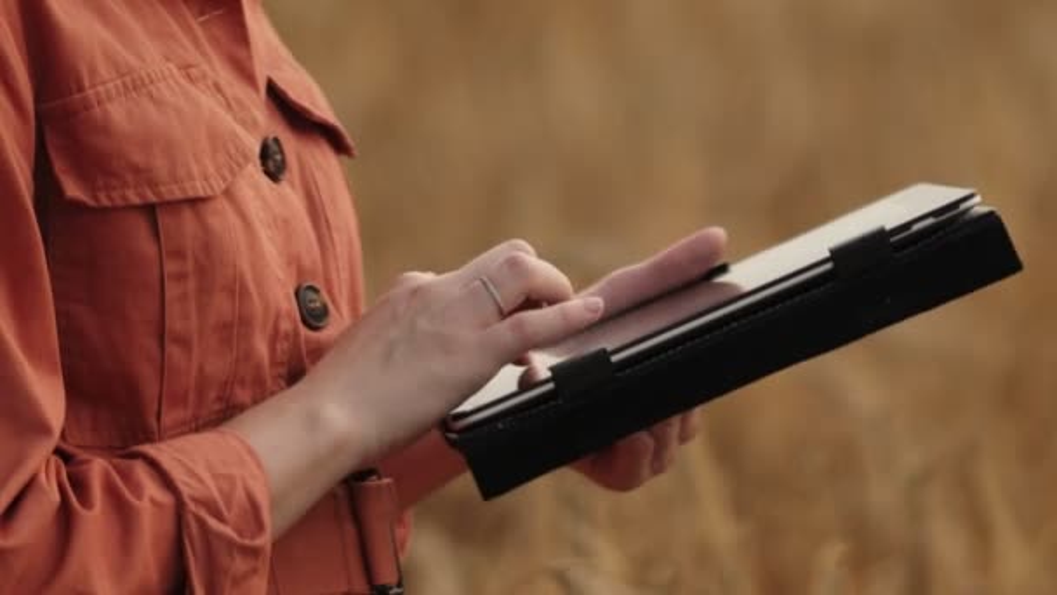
Tell me the actual length of the black tablet case. Use centimeters. Spell it out.

twenty-five centimetres

The black tablet case — depth? Use centimeters. Spell it out.

one hundred fifty-nine centimetres

Give me a length estimate for the chest pocket @ [145, 253]. Use centimeters. Spell it out.

fifteen centimetres

What's the z-distance of the tablet from the camera? Use centimeters. Spell it out.

one hundred sixty-one centimetres

Guess the length of the tablet. Use centimeters. Spell it out.

twenty-four centimetres

